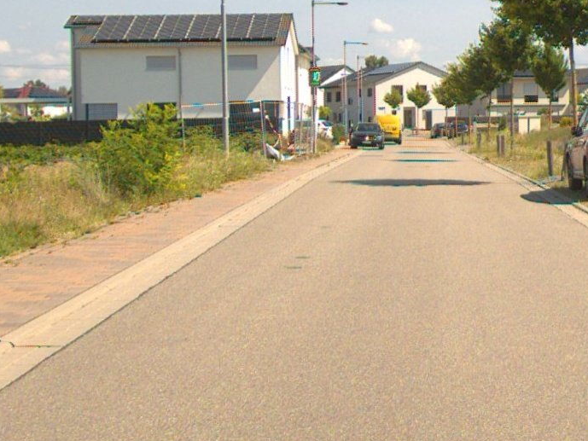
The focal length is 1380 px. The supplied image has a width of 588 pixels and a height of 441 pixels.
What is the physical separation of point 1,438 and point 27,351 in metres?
2.53

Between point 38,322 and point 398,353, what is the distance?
292 cm

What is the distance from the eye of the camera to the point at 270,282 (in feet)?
42.2

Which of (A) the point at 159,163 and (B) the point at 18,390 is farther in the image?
(A) the point at 159,163

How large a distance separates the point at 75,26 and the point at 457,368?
75.8 meters

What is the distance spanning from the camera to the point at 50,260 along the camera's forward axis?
15313 millimetres

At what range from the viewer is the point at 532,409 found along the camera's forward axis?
7216 millimetres

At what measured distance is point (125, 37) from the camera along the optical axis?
79457 millimetres

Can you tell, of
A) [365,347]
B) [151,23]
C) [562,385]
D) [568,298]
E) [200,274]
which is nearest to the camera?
[562,385]

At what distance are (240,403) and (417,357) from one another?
5.76 feet

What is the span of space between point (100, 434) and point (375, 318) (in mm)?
3966

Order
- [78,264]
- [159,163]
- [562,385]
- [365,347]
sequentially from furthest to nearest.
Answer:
[159,163] → [78,264] → [365,347] → [562,385]

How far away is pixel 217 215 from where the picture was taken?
2097cm

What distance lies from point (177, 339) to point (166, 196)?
1413 centimetres

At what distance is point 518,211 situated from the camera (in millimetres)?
21887

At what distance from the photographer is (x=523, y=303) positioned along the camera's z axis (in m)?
11.3

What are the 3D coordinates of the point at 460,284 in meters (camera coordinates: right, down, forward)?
(1.52, 0.57, 12.61)

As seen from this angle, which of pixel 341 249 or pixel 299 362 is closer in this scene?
pixel 299 362

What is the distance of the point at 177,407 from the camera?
24.4 feet

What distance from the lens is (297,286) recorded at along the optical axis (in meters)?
12.7

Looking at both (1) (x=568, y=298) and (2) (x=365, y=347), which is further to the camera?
(1) (x=568, y=298)

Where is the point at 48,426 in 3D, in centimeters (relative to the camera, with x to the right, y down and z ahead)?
(-120, 96, 719)

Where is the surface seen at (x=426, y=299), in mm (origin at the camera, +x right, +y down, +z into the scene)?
(1112, 645, 11675)
